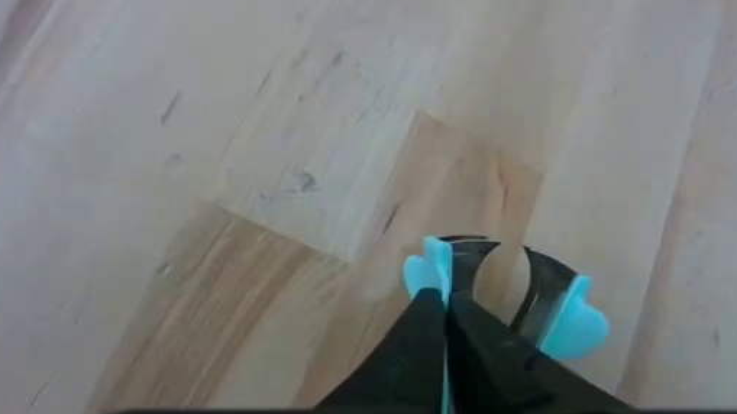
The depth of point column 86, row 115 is 11.1 centimetres.
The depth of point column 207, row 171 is 11.3 centimetres.
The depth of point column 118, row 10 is 11.7 centimetres.
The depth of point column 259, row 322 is 10.8 centimetres.
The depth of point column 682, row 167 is 13.3 centimetres.
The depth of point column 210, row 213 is 11.1 centimetres.
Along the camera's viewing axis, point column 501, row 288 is 11.8 centimetres out.
